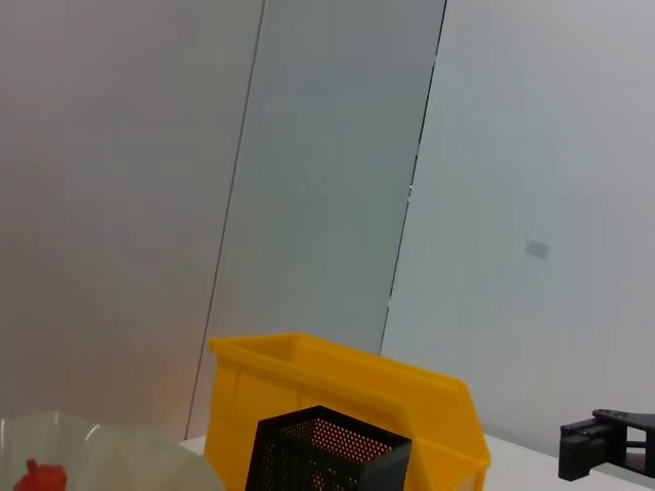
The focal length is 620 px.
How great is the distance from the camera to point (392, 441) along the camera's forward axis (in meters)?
0.388

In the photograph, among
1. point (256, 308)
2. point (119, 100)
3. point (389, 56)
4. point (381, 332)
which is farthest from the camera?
point (381, 332)

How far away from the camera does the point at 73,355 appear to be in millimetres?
495

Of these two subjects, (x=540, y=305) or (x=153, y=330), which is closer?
(x=153, y=330)

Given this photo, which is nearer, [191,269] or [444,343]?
[191,269]

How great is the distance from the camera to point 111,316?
518 mm

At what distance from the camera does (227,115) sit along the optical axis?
1.947ft

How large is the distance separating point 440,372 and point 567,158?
363 millimetres

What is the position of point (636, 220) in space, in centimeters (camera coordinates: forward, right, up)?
(84.0, 42.0, 3.7)

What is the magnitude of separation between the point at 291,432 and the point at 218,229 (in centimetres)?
27.0

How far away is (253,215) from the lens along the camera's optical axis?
65.2 cm

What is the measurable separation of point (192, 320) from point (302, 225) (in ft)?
0.634

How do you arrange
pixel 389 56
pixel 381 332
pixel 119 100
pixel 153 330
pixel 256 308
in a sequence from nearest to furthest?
pixel 119 100 < pixel 153 330 < pixel 256 308 < pixel 389 56 < pixel 381 332

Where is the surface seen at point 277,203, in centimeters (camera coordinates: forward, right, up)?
(68.5, -4.7, 5.0)

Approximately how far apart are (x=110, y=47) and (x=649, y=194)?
69.9 centimetres

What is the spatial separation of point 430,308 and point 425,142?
0.848 feet

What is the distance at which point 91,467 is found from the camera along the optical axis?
1.505 feet

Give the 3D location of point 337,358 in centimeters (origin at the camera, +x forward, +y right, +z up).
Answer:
(61.9, 1.6, -11.0)

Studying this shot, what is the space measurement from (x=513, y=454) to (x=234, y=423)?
424 mm

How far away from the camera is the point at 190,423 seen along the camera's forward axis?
2.052 feet

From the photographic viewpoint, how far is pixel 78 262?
1.587 feet

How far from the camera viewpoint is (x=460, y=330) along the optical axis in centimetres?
93.8
